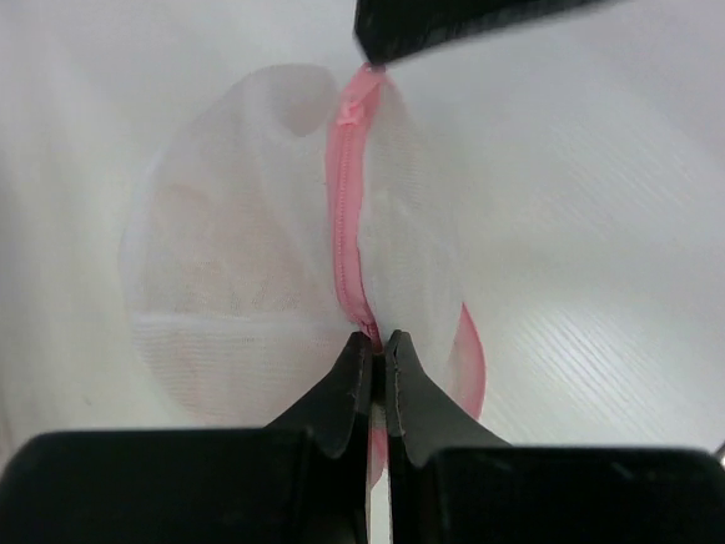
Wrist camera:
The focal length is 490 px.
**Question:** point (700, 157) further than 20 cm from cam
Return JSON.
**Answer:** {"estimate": true}

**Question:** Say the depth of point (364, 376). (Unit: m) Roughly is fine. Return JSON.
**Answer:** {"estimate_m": 0.11}

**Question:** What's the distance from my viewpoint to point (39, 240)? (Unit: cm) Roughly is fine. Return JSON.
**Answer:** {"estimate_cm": 31}

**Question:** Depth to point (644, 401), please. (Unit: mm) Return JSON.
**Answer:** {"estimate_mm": 283}

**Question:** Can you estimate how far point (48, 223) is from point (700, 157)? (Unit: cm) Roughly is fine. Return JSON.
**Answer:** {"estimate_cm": 43}

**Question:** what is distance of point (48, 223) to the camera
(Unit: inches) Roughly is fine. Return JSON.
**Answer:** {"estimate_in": 12}

